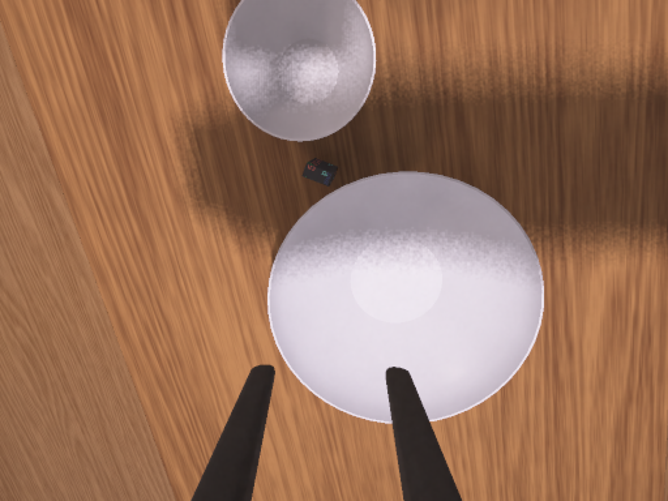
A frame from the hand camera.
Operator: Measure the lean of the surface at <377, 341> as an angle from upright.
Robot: 57°
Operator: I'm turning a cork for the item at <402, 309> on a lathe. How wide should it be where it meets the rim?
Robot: 24.3 cm
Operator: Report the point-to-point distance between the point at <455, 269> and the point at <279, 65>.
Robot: 26.5 cm
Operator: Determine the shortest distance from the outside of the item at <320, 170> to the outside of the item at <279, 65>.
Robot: 1.8 cm
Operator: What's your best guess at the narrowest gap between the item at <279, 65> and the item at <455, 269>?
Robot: 4.4 cm
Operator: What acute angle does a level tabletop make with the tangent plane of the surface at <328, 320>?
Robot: 36°
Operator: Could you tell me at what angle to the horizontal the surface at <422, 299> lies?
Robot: 0°
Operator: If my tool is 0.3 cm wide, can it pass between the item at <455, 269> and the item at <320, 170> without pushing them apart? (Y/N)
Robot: Y
